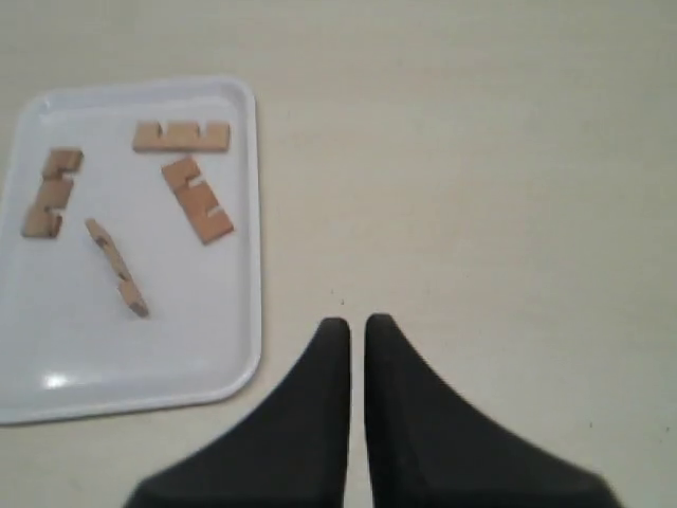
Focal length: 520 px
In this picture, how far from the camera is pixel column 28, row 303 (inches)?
The distance from the camera to pixel column 28, row 303 is 14.8 inches.
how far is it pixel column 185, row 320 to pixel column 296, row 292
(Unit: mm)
Taking depth into account, pixel column 185, row 320 and pixel column 296, row 292 are 80 millimetres apart.
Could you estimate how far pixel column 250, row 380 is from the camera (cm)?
The distance between the lens and pixel column 250, row 380 is 34.7 centimetres.
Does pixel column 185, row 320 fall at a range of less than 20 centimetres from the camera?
No
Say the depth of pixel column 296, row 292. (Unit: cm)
The depth of pixel column 296, row 292 is 37.5 centimetres.
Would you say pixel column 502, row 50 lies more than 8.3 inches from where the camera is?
Yes
